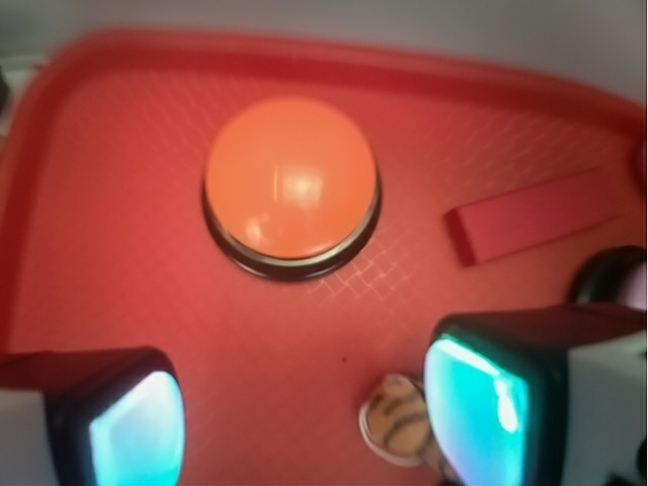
Which border of the image, right or left, is farther from the red tray located at <111, 260>?
Answer:
Right.
With image x growing to the right, if the target is the orange button located at <291, 177> and the gripper is at the red block located at <507, 223>, is the error (target x minus gripper x) negative or positive?
Answer:
Negative.
Swinging the camera to the right, is the red tray located at <111, 260> lost from view earlier or later than the middle of the current shot?
Answer:
Earlier.
